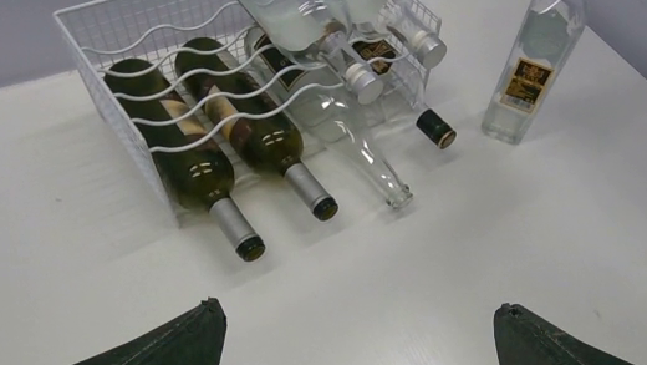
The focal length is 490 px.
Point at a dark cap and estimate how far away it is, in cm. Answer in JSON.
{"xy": [432, 125], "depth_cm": 61.4}
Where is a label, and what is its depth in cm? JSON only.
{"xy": [525, 87], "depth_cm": 60.6}
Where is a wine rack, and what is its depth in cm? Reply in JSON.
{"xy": [147, 23], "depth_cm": 59.8}
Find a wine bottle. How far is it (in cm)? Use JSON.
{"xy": [197, 177], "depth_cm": 51.0}
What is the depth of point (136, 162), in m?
0.585
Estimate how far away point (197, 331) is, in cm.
12.8
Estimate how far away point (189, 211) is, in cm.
56.7
